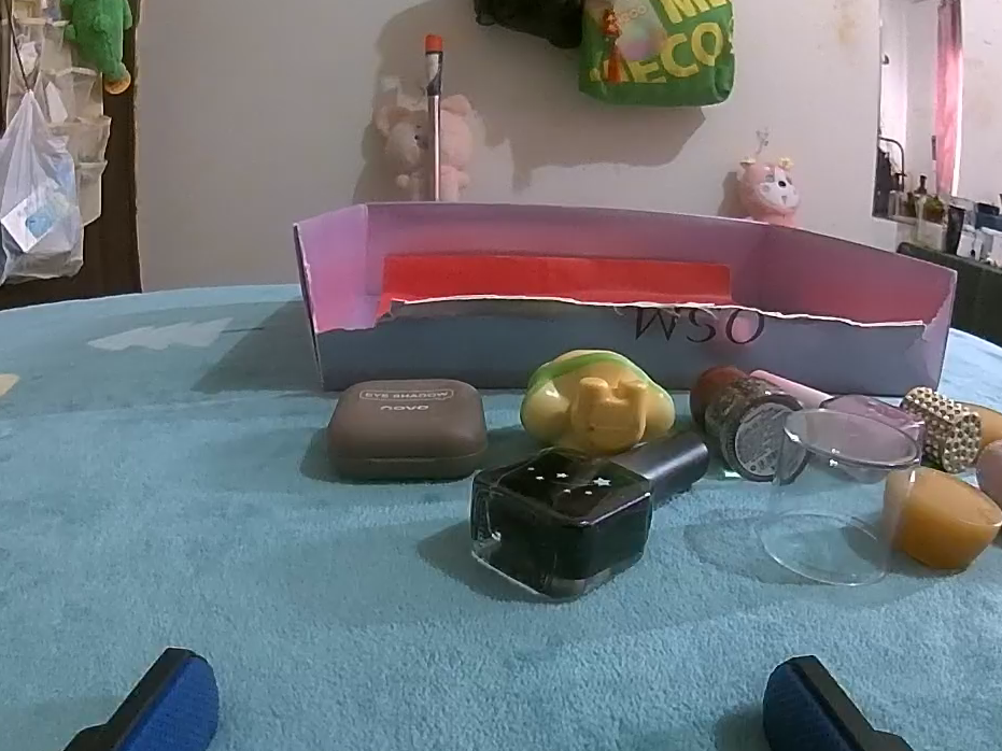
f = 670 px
For the box seen at (782, 297) and the brown eyeshadow case, whose distance to the camera is larger?
The box.

How wide is the brown eyeshadow case from the gripper's point of view, in centimeters?
4.7 cm.

